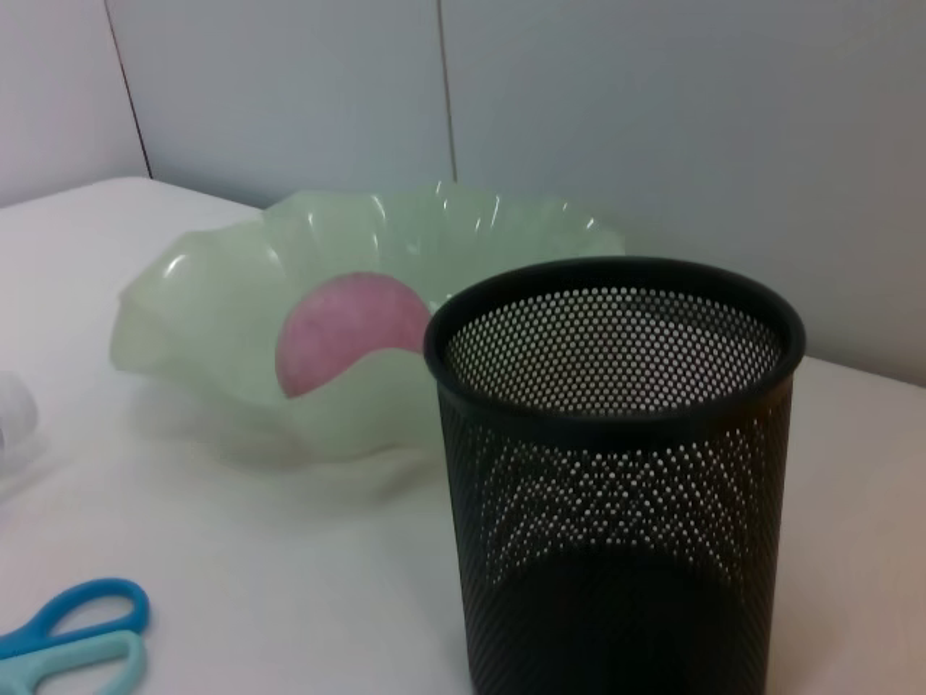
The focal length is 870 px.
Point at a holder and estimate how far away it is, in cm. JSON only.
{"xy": [614, 479], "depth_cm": 17.2}
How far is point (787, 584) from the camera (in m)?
0.268
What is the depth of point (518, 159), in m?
0.480
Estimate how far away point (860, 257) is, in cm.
36.8
